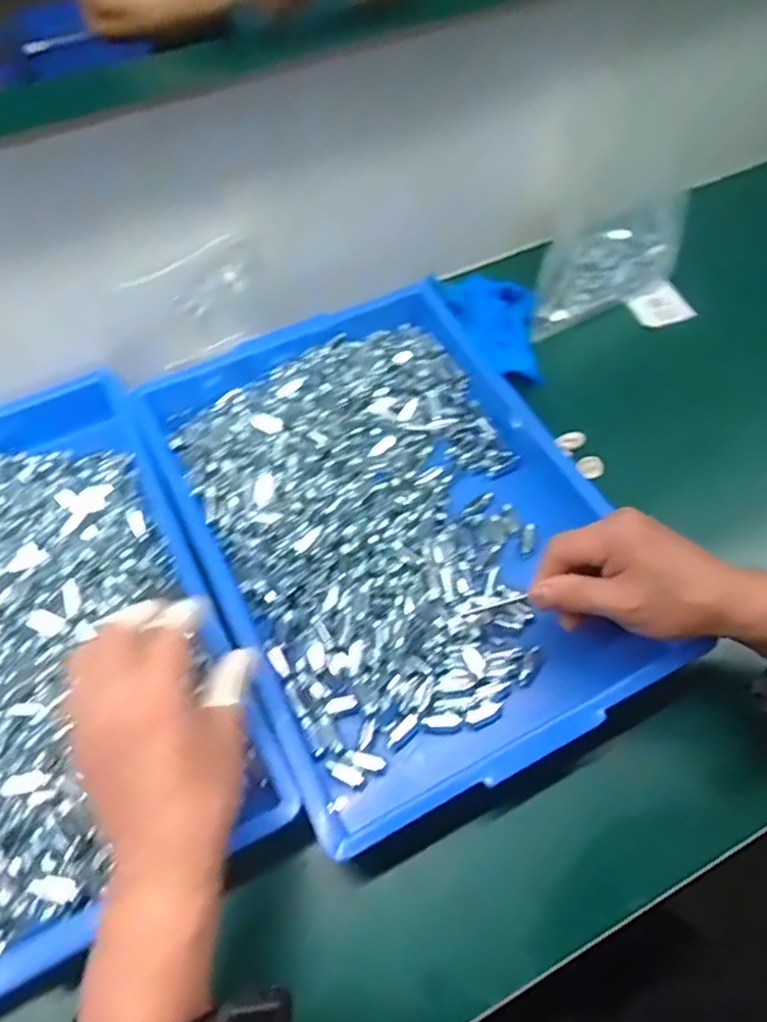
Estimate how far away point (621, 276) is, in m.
0.67
